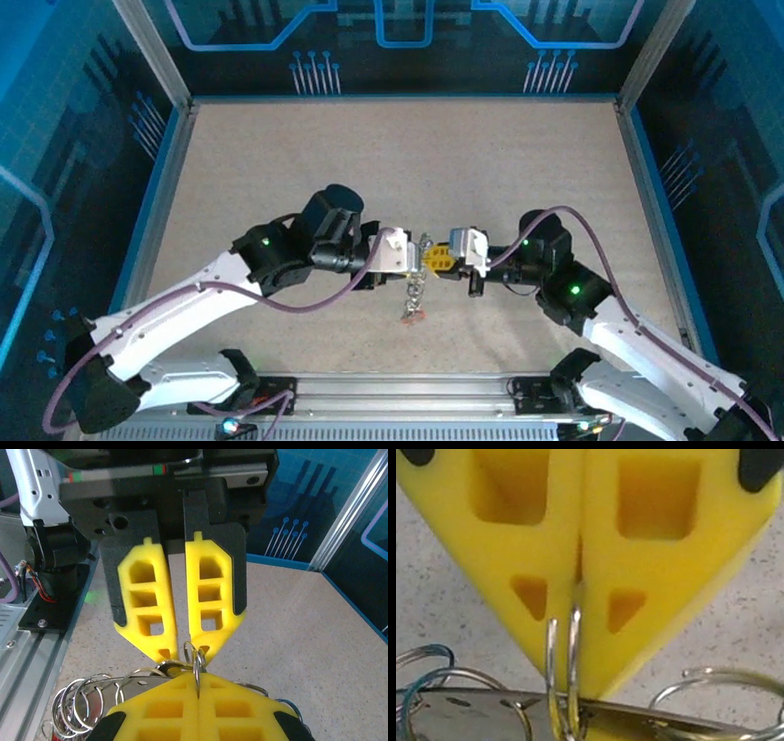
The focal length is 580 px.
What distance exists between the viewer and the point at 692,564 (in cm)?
7.3

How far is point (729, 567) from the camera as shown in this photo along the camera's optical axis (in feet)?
0.247

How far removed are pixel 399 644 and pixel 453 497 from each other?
1.168ft

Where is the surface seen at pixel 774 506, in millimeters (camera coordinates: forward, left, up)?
(71, -23, 11)

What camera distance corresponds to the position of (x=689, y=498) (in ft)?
0.252

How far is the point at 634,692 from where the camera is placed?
34.0 cm

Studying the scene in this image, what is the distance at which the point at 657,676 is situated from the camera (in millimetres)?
339

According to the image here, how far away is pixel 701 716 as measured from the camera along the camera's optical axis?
0.322 meters

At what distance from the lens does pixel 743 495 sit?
0.233ft

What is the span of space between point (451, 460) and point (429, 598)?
0.358 metres

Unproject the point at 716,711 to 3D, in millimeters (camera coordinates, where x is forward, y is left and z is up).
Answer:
(320, -70, -65)

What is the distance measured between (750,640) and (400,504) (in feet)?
0.973

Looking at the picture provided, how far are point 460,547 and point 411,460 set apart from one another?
0.013 metres

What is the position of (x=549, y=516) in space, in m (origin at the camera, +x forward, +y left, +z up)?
(0.074, 0.005, 0.010)

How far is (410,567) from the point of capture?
0.436 m

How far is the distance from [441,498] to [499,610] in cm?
1.6

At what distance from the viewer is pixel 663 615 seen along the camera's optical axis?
0.246 ft
